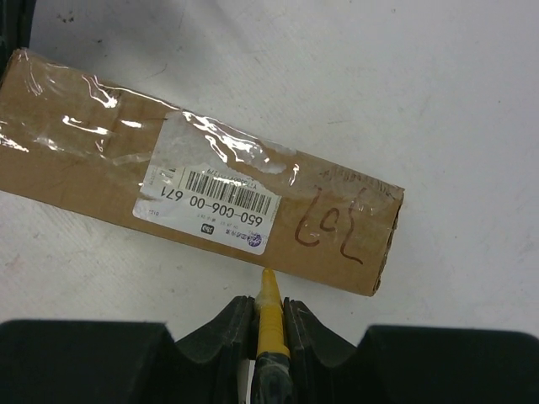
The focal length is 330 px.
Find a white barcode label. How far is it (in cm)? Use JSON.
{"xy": [211, 206], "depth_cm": 16.9}
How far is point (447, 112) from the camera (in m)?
0.288
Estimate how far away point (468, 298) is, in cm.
29.1
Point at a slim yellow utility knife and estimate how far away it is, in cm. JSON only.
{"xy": [271, 323], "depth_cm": 10.1}
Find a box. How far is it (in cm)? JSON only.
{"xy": [102, 161], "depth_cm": 16.9}
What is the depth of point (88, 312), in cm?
23.0
